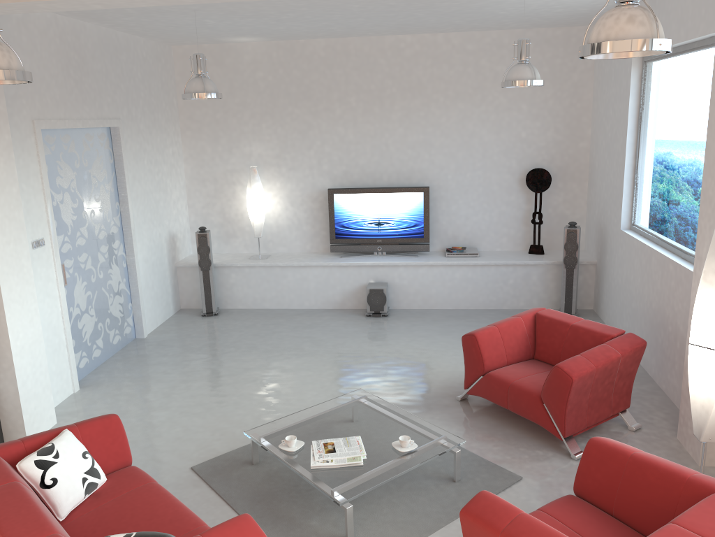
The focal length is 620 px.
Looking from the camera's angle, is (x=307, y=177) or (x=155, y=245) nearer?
(x=155, y=245)

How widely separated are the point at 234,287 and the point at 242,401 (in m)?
2.98

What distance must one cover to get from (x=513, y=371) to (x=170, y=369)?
11.5 ft

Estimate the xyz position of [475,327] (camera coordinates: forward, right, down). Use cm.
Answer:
(741, 142, 71)

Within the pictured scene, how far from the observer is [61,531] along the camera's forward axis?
2.83 m

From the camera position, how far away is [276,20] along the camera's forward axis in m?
6.52

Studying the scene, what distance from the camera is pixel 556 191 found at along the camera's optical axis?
823 centimetres

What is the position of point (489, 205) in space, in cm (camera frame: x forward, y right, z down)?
(837, 178, -85)

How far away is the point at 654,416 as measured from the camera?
16.8ft

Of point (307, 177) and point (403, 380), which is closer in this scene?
point (403, 380)

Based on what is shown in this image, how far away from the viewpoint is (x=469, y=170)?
829 centimetres

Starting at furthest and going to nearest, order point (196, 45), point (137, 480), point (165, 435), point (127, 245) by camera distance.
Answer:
point (196, 45)
point (127, 245)
point (165, 435)
point (137, 480)

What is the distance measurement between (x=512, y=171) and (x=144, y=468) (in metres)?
5.83

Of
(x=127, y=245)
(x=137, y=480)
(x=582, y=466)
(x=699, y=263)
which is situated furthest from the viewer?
(x=127, y=245)

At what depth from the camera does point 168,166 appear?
8.19 metres

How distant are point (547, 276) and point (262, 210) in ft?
12.6

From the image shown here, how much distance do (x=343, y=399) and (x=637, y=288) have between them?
3.33 m

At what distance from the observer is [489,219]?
8.42 m

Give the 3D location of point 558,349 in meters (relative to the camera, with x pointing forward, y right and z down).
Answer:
(5.26, 1.71, 0.68)

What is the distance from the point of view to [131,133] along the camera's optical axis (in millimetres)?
7165

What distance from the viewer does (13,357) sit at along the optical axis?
4801mm

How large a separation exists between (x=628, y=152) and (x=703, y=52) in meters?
1.66

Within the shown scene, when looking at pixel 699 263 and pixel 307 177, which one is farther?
pixel 307 177
